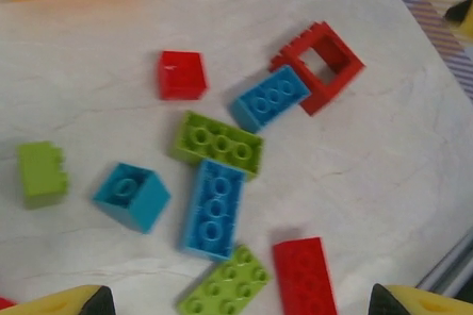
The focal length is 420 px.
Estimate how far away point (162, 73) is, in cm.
30.7
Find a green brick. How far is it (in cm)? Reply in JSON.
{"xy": [225, 293], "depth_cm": 27.6}
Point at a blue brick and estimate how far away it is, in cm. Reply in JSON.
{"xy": [132, 196], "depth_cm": 26.2}
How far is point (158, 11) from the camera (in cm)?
34.7
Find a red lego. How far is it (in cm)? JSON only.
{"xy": [310, 309], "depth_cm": 28.8}
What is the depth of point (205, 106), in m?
0.333
